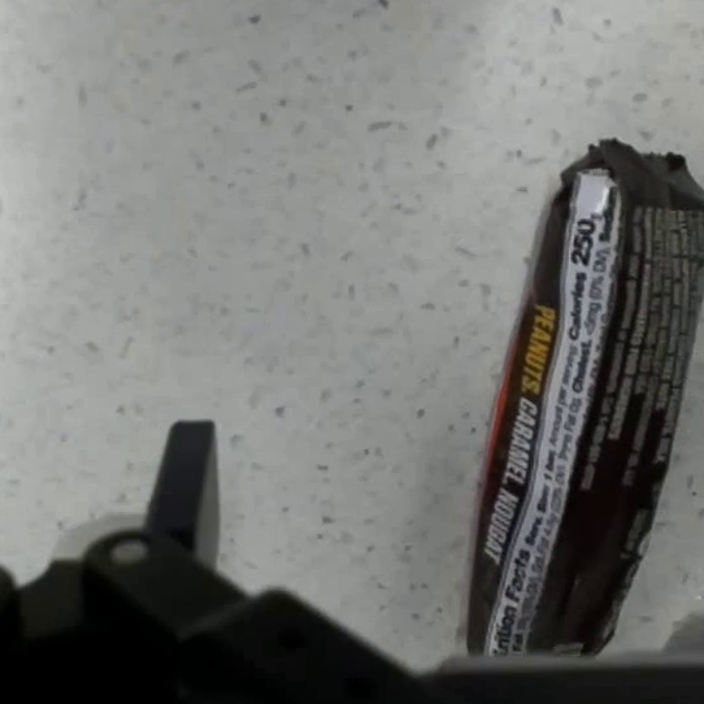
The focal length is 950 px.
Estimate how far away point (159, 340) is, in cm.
20.2
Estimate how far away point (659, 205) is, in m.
0.181
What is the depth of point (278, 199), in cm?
19.5
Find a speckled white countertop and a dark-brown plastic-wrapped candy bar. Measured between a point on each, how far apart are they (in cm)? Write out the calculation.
Speckled white countertop: pixel (104, 214), depth ≈ 19.1 cm
Dark-brown plastic-wrapped candy bar: pixel (598, 408), depth ≈ 18.7 cm
Difference in the image plane ≈ 10.6 cm
Depth difference = 19.1 - 18.7 = 0.4 cm
Distance = √(difference in the image plane² + depth difference²) = √(10.6² + 0.4²) = 10.6 cm
